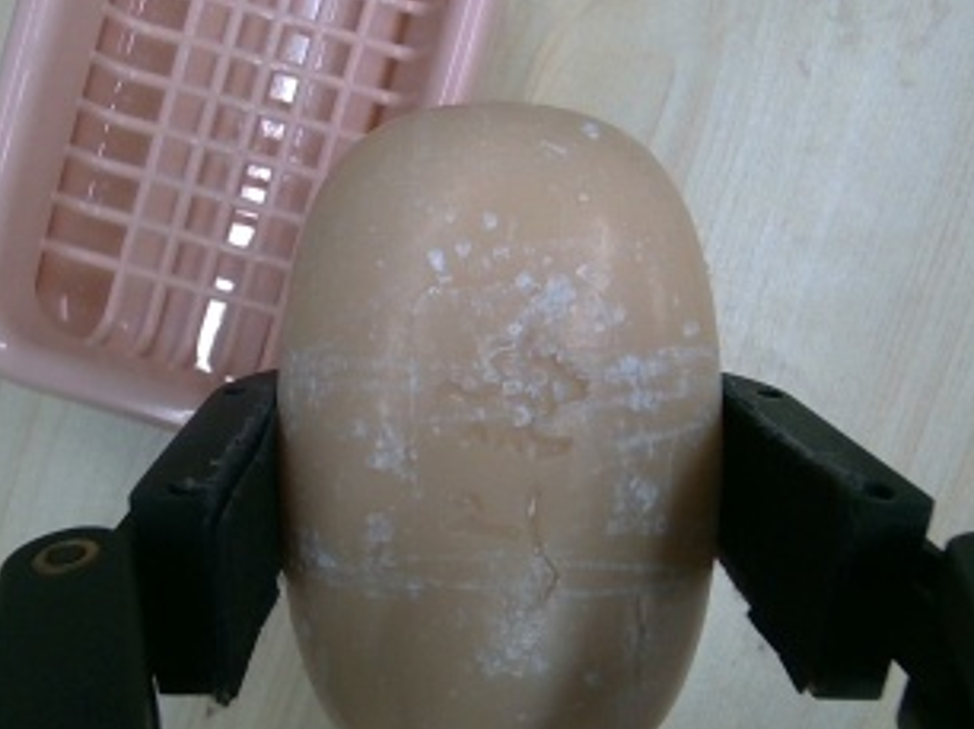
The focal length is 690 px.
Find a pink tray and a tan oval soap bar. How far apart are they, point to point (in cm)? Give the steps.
Pink tray: at (186, 100), depth ≈ 14.6 cm
Tan oval soap bar: at (501, 367), depth ≈ 7.4 cm
Difference across the image ≈ 8.3 cm
Depth difference = 14.6 - 7.4 = 7.2 cm
Distance = √(difference across the image² + depth difference²) = √(8.3² + 7.2²) = 11.0 cm
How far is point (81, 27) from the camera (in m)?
0.13
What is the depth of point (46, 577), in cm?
6.3
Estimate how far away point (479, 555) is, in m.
0.07
